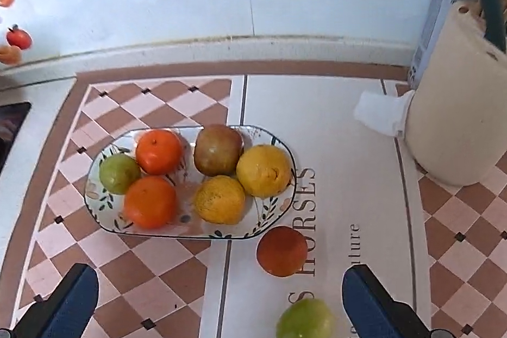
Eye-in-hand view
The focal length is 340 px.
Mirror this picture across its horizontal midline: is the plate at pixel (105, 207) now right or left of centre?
left
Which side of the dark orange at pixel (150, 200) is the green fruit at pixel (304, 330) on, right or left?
right
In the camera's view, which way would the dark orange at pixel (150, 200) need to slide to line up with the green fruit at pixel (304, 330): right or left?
right
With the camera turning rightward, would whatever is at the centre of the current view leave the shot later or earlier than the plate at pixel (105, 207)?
later
